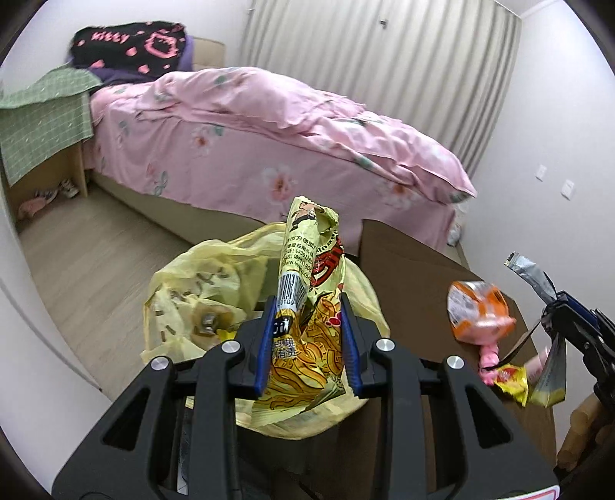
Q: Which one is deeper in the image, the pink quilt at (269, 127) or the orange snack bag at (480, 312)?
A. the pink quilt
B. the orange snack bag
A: A.
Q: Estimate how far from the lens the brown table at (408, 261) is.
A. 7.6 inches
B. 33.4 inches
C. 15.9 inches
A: C.
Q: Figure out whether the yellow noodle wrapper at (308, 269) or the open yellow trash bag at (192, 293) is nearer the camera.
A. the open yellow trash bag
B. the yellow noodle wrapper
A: B.
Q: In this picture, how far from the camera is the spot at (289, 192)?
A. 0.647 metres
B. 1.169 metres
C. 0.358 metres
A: A.
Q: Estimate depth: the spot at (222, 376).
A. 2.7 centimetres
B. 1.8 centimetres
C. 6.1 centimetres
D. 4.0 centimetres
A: C.
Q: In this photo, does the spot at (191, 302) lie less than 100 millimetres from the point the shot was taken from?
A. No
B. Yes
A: A.
